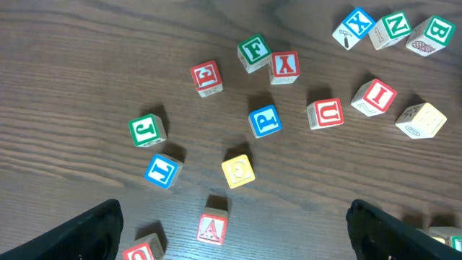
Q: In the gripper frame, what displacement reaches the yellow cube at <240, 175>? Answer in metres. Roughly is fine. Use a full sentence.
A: The TCP reaches the yellow cube at <240, 175> after a tool-frame translation of 0.01 m to the right, 0.09 m down and 0.14 m forward.
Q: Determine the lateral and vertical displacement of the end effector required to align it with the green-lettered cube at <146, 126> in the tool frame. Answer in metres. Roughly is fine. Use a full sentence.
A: The in-plane displacement from the gripper axis to the green-lettered cube at <146, 126> amounts to 0.10 m to the left and 0.04 m down.
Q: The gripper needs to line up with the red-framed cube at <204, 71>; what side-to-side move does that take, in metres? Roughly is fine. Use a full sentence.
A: The left/right displacement of the red-framed cube at <204, 71> relative to the tool tip is 0.03 m to the left.
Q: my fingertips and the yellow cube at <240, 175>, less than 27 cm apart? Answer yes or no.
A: Yes.
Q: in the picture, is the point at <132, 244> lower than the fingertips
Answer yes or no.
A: Yes.
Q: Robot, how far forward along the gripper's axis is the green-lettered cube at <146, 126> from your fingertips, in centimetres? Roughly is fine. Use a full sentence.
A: Ignoring sideways offset, the green-lettered cube at <146, 126> is ahead of the fingertips along the tool axis by 17 cm.
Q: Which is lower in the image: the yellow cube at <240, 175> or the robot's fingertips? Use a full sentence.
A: In the image, the robot's fingertips appear lower than the yellow cube at <240, 175>.
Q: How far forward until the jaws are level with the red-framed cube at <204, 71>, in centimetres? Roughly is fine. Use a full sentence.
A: In the pointing direction, the distance still to close between the jaws and the red-framed cube at <204, 71> is 20 cm.
